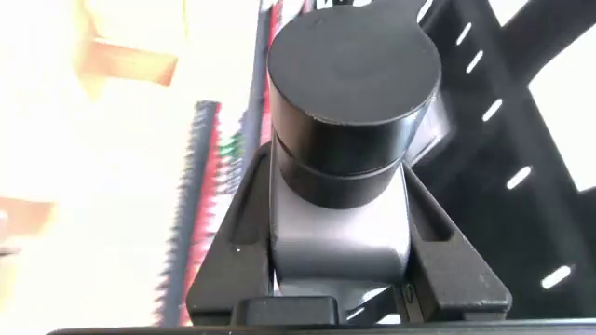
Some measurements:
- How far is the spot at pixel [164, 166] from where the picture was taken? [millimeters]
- 734 mm
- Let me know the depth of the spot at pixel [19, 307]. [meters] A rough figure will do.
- 0.63 m
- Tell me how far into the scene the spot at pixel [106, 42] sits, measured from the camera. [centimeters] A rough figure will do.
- 86 cm
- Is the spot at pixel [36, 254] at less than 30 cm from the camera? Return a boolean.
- false
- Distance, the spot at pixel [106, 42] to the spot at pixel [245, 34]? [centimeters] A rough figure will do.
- 50 cm
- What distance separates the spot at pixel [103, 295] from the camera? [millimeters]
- 666 mm
